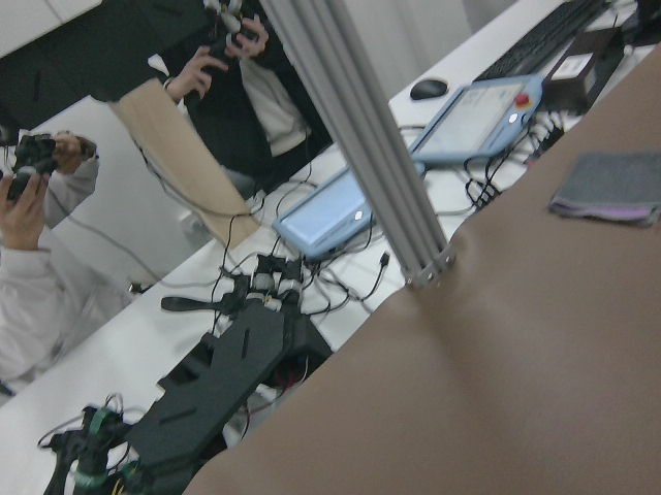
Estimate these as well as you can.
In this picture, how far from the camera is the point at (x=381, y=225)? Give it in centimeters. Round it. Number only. 48
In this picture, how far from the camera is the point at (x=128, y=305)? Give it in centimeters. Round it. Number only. 111
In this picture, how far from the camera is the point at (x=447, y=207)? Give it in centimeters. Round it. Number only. 85
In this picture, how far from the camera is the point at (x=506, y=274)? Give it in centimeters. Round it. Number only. 52
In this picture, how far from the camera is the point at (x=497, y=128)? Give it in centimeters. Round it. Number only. 91
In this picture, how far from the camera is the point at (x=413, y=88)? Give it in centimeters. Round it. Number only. 128
